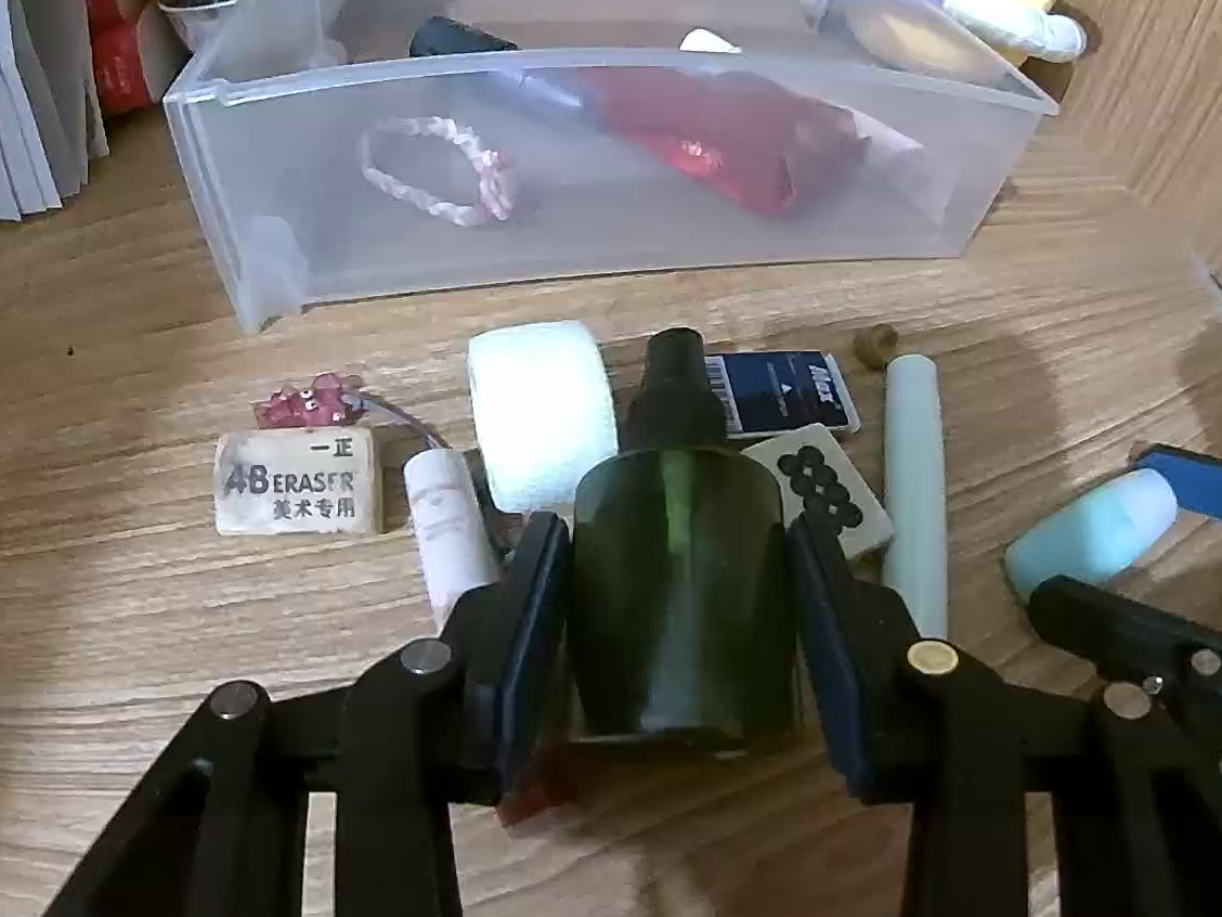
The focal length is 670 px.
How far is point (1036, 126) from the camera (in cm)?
18.9
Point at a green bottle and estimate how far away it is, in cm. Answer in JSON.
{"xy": [684, 604], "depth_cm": 9.4}
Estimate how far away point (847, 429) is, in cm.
17.1
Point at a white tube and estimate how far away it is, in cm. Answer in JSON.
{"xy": [455, 551], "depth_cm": 12.4}
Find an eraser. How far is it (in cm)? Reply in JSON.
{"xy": [316, 477], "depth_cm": 12.7}
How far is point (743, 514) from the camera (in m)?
0.107
